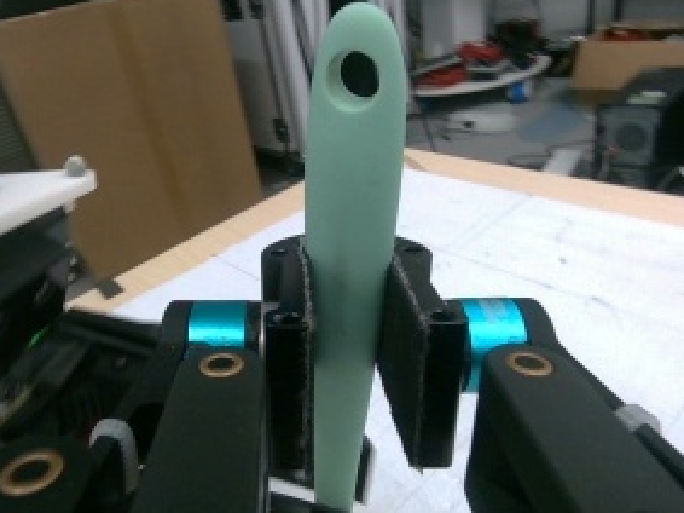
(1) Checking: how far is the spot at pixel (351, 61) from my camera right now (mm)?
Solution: Depth: 86 millimetres.
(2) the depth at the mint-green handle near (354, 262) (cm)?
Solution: Roughly 9.7 centimetres from the viewpoint.
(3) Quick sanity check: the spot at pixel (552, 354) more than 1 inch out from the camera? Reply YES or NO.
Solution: YES
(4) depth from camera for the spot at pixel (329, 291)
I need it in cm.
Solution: Estimated at 10.2 centimetres.
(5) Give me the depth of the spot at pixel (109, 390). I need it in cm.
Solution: Estimated at 15.8 centimetres.
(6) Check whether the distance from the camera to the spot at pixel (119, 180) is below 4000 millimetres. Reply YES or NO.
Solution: YES
